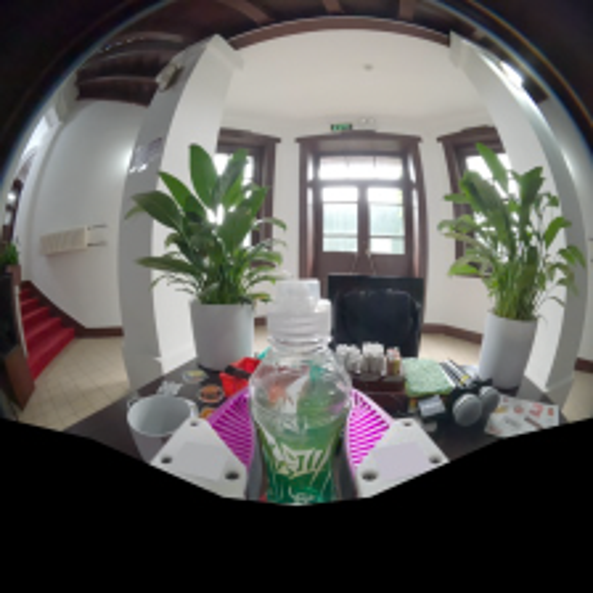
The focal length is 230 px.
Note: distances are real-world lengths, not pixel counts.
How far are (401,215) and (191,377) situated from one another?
3529mm

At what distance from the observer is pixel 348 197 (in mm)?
3324

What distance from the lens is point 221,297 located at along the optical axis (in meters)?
0.503

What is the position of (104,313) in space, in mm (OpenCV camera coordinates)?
(-2590, 249, 2253)

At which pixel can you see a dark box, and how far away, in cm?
(374, 319), 84.7 cm

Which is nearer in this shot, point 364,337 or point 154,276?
point 364,337

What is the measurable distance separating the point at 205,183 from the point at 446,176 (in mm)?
3469

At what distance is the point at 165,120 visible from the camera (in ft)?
2.937

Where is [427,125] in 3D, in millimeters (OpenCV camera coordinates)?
(2019, -2640, 2378)

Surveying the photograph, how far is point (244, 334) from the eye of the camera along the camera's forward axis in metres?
0.510

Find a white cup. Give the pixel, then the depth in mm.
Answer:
(160, 414), 216 mm

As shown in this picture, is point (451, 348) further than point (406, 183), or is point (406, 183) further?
point (406, 183)

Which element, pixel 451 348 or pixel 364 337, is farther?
pixel 451 348

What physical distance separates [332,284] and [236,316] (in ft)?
1.989

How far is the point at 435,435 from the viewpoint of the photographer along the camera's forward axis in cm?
25.5

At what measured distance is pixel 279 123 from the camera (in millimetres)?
3048

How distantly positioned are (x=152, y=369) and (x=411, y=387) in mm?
1283

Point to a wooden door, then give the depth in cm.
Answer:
[361,207], 327.9 cm

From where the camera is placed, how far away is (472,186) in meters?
0.346

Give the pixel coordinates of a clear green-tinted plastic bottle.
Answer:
[300, 411]

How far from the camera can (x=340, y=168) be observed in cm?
328.7
